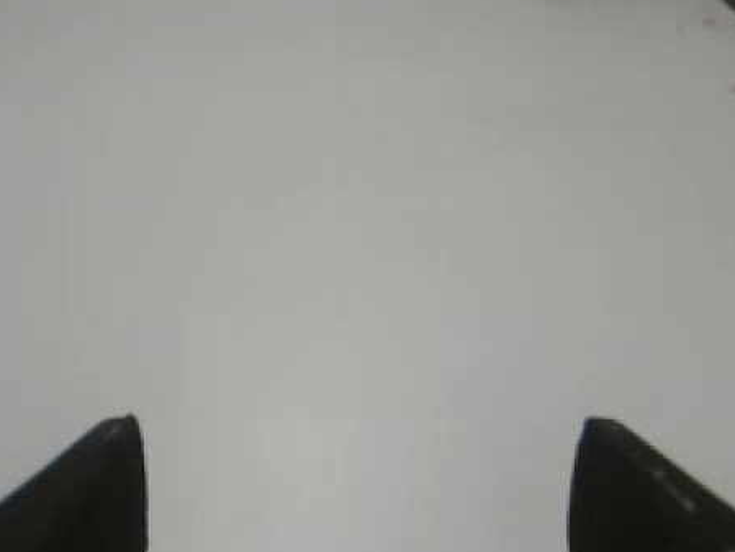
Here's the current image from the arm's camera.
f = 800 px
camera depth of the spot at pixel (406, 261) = 0.375 m
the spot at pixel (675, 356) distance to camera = 0.351 m
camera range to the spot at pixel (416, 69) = 0.437 m
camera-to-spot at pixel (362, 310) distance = 0.362 m
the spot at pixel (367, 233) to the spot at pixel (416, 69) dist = 0.110 m
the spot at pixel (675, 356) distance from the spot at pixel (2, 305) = 0.298 m
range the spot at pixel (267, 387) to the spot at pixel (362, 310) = 0.055 m
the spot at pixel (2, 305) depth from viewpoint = 0.360 m
